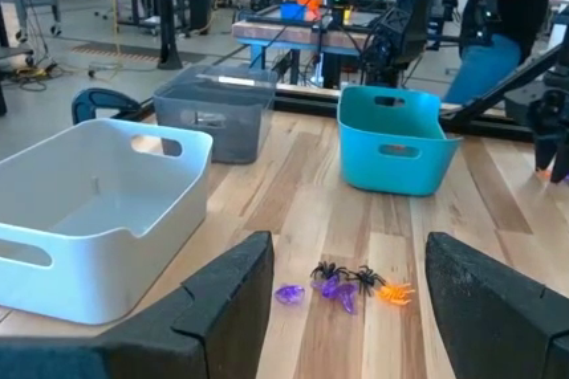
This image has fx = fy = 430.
<question>gripper cam: up or down to line up with the black spider at (x=366, y=276)?</question>
<answer>Down.</answer>
<question>Should the hand be moved left or right to match up with the black spider at (x=366, y=276)?</question>
<answer>Right.</answer>
<question>Sideways adjustment for the teal bin at (x=398, y=150) in meters?</question>
<answer>Right by 0.09 metres.</answer>
<question>Tell me whether the white bin at (x=68, y=223) sits left of the fingers.</question>
<answer>Yes.</answer>
